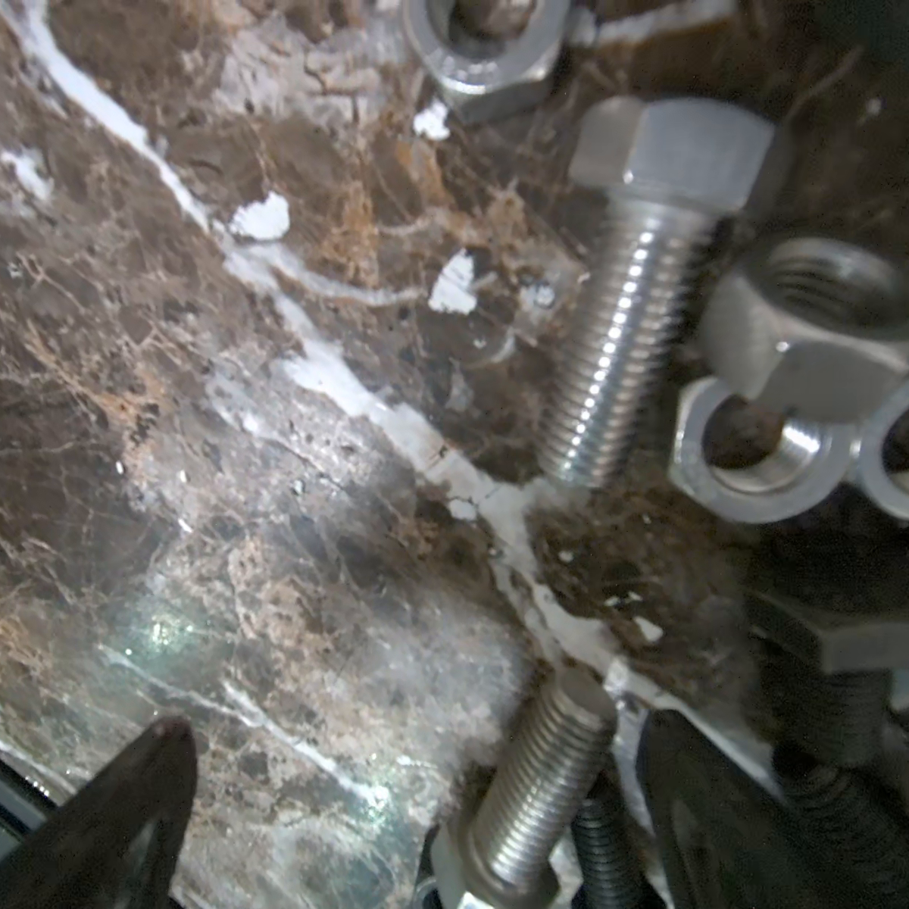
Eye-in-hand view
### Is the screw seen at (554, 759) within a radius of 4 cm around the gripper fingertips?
Yes

